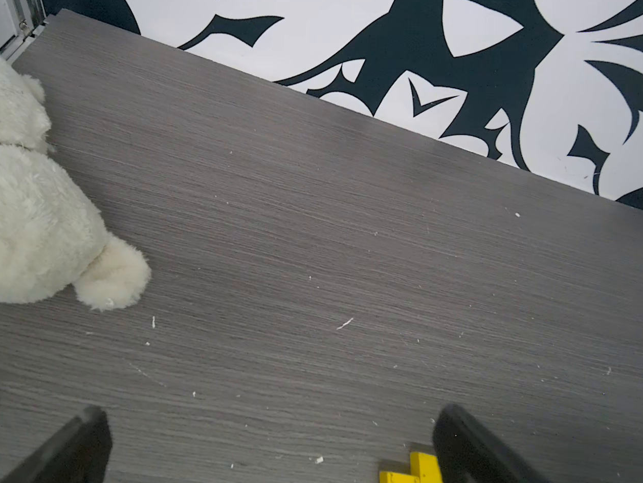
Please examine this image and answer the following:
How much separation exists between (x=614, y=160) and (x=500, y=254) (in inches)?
13.52

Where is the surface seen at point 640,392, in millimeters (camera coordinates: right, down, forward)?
(372, 168, 485)

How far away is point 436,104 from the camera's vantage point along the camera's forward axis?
0.60 meters

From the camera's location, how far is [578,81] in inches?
22.81

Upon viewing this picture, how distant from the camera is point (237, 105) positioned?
0.48 m

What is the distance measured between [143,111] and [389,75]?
1.225 feet

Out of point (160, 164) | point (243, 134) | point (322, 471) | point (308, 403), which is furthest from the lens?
point (243, 134)

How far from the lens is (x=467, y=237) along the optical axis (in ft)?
1.69

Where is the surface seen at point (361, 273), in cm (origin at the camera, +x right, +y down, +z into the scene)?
(4.3, 3.4, 40.9)

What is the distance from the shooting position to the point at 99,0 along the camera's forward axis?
17.44 inches

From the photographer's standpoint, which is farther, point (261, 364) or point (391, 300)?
point (391, 300)

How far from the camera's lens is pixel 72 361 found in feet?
0.80

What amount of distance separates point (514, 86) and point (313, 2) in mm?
334

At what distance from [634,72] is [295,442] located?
2.188 feet

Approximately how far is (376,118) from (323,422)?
17.56 inches

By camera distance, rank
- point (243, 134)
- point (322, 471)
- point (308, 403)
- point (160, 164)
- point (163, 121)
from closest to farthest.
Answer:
point (322, 471) → point (308, 403) → point (160, 164) → point (163, 121) → point (243, 134)

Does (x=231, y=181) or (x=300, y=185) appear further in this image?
(x=300, y=185)

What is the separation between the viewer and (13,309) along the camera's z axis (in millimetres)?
243

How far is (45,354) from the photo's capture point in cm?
24.0

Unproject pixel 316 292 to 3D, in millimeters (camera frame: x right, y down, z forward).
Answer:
(-7, 51, 371)

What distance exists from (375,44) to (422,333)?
386 millimetres

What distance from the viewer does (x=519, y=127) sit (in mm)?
637

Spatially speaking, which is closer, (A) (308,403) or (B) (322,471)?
(B) (322,471)
